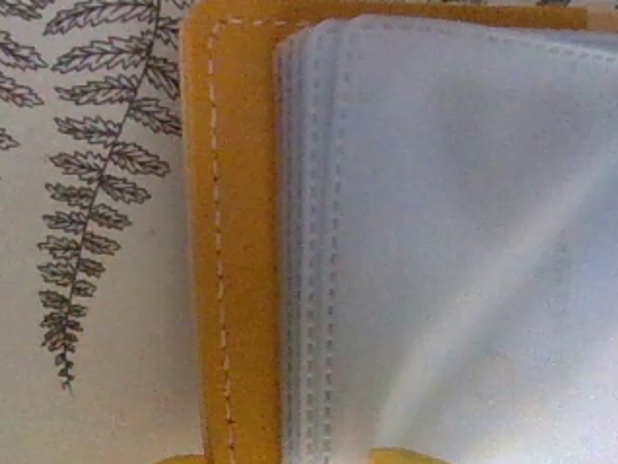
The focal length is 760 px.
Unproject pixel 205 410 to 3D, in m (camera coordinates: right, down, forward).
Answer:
(-0.013, 0.023, 0.097)

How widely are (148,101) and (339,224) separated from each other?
2.9 cm

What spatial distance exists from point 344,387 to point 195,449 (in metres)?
0.022

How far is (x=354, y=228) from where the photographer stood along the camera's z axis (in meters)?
0.096

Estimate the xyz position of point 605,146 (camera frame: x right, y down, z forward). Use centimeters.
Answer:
(4.2, -1.2, 10.8)

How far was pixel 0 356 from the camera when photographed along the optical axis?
0.092 m

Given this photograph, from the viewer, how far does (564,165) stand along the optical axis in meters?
0.106

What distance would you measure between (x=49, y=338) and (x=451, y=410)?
53mm

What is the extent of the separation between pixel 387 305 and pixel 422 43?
34 millimetres

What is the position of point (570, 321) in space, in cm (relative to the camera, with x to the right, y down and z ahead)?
(3.7, 1.3, 10.8)

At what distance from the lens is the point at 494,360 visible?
104mm

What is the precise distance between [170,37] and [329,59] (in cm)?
2.1

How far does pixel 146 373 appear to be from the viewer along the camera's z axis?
9.8 cm

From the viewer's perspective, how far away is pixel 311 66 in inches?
3.64

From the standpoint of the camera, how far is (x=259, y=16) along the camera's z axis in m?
0.096

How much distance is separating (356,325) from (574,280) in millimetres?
33

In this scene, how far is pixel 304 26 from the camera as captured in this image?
97 millimetres

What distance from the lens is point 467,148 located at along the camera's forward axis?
10.0 cm
